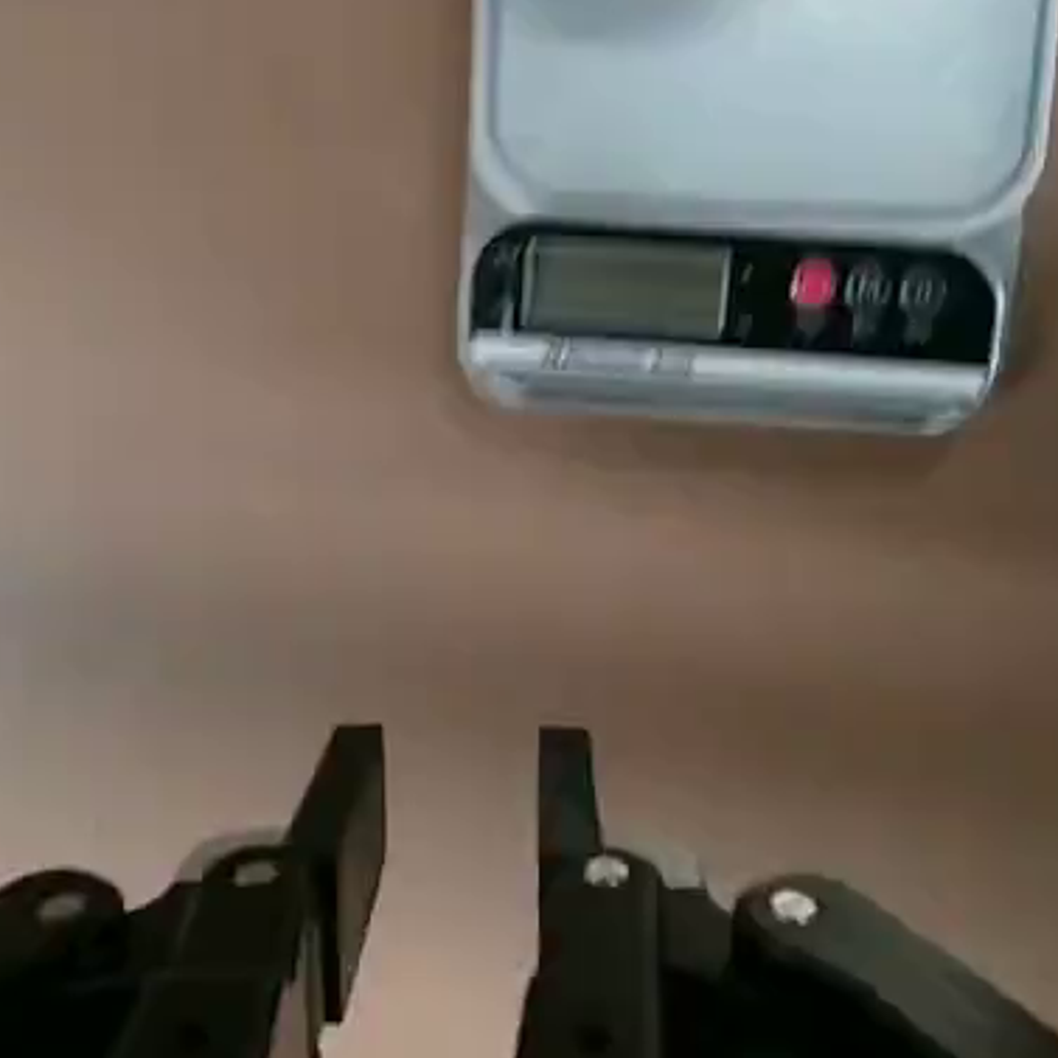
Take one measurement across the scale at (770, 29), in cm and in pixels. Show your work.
Physical size ≈ 14.2 cm
Opposite edges: (476, 66), (1050, 89)
Size in the image = sqrt((1050 - 476)^2 + (89 - 66)^2) = 574 px
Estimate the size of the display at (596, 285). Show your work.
Physical size ≈ 5.4 cm
Opposite edges: (526, 281), (725, 294)
Size in the image = sqrt((725 - 526)^2 + (294 - 281)^2) = 199 px
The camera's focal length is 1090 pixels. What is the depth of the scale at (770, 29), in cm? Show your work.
Distance from the camera = focal length * physical size / size in the image = 1090 * 14.2 / 574 = 27.0 cm
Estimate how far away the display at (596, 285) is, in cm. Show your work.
Distance from the camera = focal length * physical size / size in the image = 1090 * 5.4 / 199 = 29.6 cm
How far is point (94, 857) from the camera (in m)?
0.357
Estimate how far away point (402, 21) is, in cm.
30.7
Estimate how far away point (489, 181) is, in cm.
27.9
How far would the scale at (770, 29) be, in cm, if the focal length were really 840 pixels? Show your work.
Distance from the camera = focal length * physical size / size in the image = 840 * 14.2 / 574 = 20.8 cm
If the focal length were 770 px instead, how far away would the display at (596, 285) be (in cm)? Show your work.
Distance from the camera = focal length * physical size / size in the image = 770 * 5.4 / 199 = 20.9 cm
